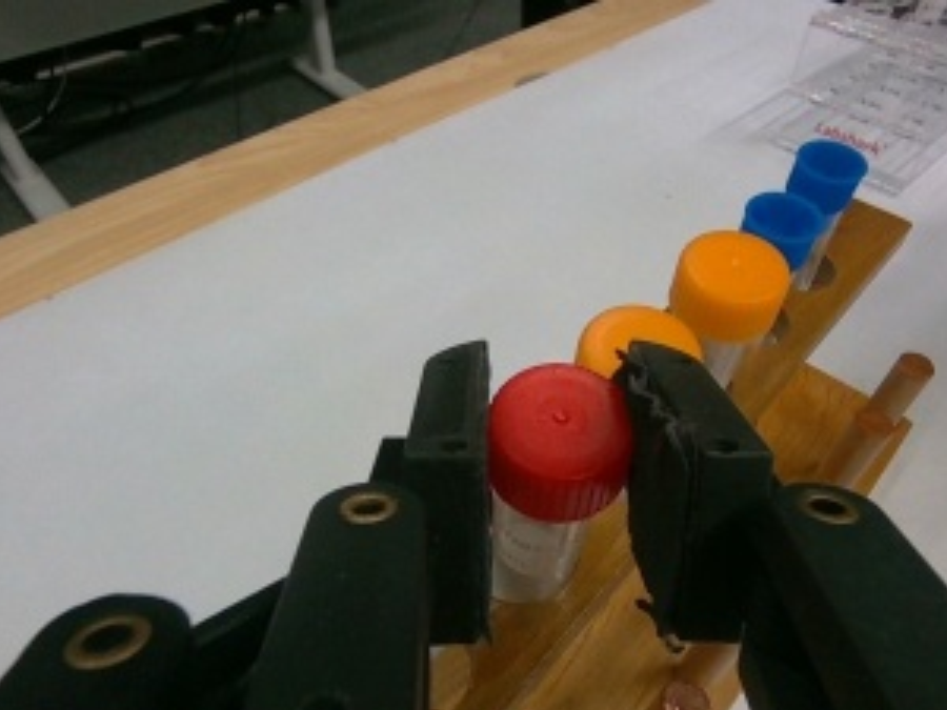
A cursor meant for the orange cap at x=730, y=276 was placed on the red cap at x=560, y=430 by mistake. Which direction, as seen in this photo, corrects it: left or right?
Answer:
right
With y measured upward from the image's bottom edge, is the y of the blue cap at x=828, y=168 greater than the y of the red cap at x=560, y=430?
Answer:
yes
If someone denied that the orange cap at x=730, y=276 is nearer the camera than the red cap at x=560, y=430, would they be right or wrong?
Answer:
right
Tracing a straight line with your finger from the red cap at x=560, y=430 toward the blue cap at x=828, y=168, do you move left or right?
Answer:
right
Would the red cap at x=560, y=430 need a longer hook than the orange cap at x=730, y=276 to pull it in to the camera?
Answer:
no
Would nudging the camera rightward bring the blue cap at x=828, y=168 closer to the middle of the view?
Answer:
yes
